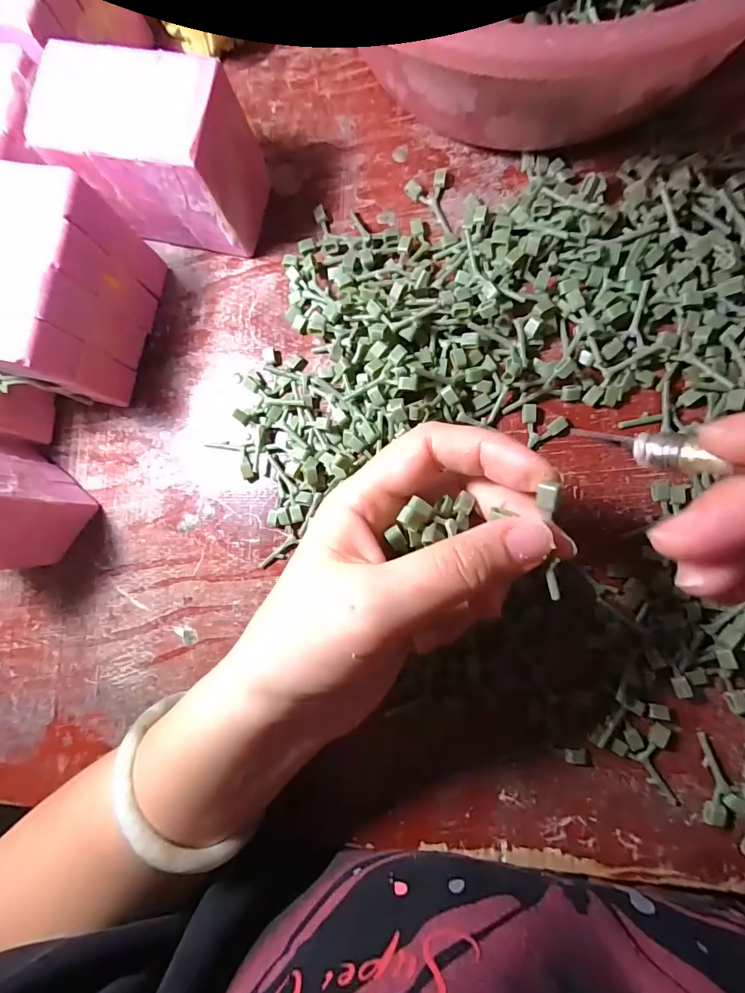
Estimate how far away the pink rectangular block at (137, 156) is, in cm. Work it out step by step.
Edge pixels: (23, 131), (268, 175)
Actual span: about 12.7 cm
Apparent span = sqrt((268 - 23)^2 + (175 - 131)^2) = 249 px
Focal length: about 430 px
Depth = focal length * actual span / apparent span = 430 * 12.7 / 249 = 21.9 cm
